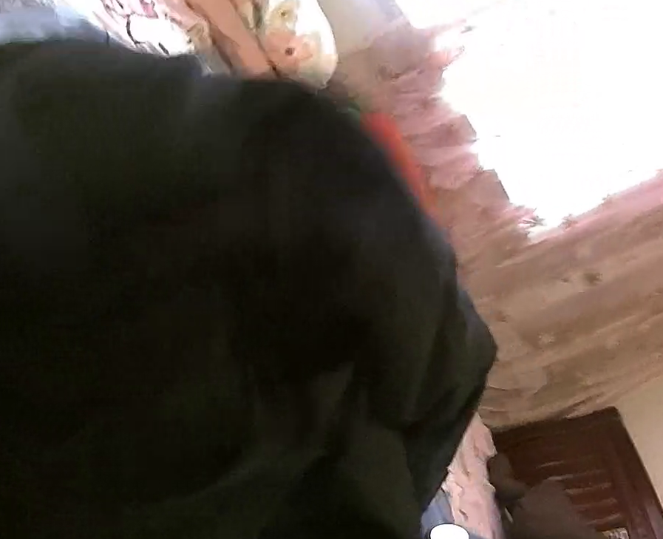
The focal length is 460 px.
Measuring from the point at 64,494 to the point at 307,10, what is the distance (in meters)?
1.114

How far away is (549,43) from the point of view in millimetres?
1142

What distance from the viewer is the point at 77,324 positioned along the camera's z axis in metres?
0.052

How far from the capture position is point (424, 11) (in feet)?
3.851

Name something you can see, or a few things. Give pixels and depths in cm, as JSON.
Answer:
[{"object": "black garment", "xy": [77, 307], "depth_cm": 5.2}, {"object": "pillow", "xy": [290, 20], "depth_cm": 92.1}]

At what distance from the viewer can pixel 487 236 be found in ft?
4.707

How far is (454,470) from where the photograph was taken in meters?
0.943

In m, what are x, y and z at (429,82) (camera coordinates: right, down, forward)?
(0.287, -0.558, 1.249)

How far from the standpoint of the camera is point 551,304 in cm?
149.2

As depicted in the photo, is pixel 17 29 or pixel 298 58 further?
pixel 298 58

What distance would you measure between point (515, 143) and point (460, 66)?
283 millimetres

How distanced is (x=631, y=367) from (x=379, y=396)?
6.360 feet

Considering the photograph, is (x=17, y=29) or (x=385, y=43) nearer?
(x=17, y=29)

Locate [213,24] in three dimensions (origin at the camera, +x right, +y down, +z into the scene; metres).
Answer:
(-0.247, -0.549, 0.882)

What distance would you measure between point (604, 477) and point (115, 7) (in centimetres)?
196.2

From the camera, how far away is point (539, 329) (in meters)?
1.526

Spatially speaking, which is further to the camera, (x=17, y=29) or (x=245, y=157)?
(x=17, y=29)

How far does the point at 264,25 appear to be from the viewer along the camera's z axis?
0.909 metres
